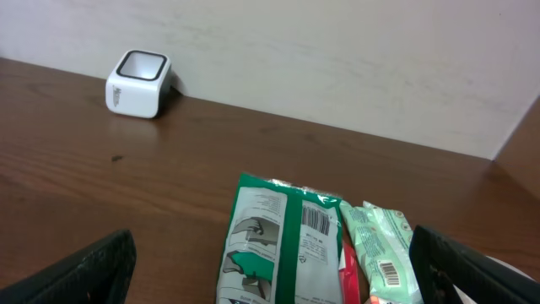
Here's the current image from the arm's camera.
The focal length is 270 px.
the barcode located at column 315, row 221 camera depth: 324 millimeters
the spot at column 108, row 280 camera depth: 82 millimeters
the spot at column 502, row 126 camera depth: 619 millimeters
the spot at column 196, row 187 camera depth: 366 millimeters
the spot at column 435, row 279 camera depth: 83 millimeters
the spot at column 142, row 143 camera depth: 425 millimeters
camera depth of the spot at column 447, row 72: 566 millimeters
